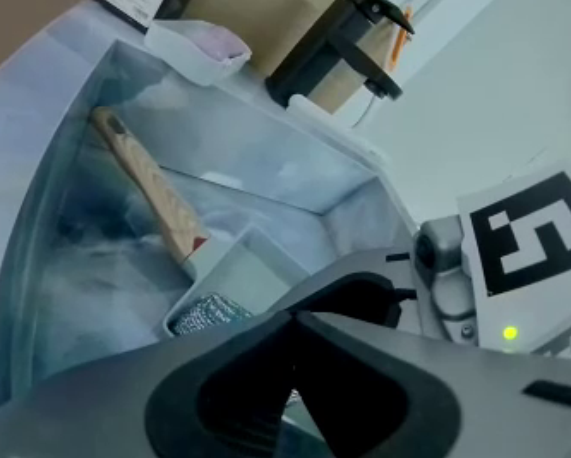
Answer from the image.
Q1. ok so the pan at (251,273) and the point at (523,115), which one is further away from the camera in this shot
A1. point at (523,115)

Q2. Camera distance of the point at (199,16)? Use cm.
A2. 25.7

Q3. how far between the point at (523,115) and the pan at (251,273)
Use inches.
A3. 57.9

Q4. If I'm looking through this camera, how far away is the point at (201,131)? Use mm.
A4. 265

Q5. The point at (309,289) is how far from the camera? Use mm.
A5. 177

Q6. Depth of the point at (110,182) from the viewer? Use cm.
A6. 24.2

